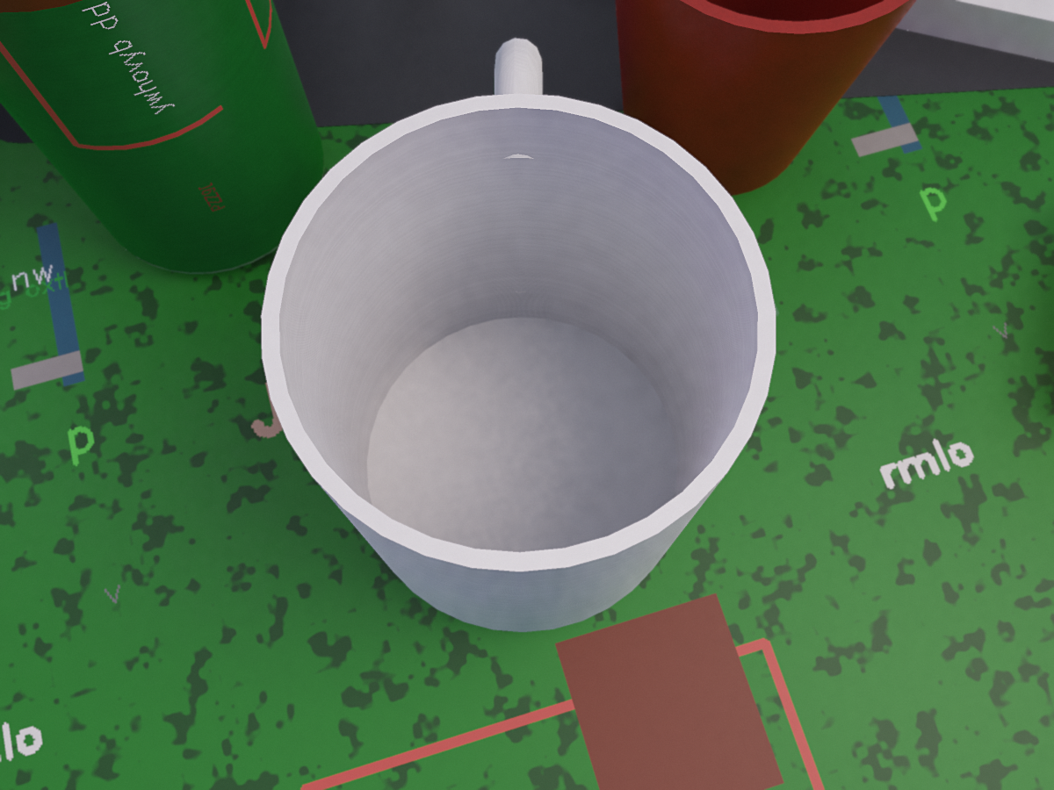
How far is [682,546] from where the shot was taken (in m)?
0.26

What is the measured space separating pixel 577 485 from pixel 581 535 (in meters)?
0.01

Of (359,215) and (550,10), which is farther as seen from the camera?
(550,10)

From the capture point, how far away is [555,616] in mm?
229

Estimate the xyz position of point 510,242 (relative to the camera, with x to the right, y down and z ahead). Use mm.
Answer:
(-4, -35, 237)

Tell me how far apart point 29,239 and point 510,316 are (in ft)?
0.46

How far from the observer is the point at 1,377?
0.916 feet

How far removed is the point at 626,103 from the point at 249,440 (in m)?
0.14

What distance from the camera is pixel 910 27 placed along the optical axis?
0.31 m

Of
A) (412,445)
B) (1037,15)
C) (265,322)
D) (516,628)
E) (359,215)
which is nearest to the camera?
(265,322)

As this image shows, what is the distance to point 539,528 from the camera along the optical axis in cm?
26.2

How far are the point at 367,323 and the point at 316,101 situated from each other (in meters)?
0.11

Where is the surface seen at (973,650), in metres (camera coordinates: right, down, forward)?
(0.112, 0.064, 0.256)

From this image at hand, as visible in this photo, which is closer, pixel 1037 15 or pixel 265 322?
pixel 265 322

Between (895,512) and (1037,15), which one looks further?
(1037,15)

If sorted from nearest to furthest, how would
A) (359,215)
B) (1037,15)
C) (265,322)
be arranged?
1. (265,322)
2. (359,215)
3. (1037,15)

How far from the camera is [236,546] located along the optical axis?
10.41 inches

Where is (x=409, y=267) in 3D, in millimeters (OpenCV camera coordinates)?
(-26, -29, 230)

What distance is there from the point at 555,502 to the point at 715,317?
0.263 feet

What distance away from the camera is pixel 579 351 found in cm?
27.7

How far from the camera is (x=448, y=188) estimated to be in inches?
8.19

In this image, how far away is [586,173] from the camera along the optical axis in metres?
0.20

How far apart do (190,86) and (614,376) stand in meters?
0.13
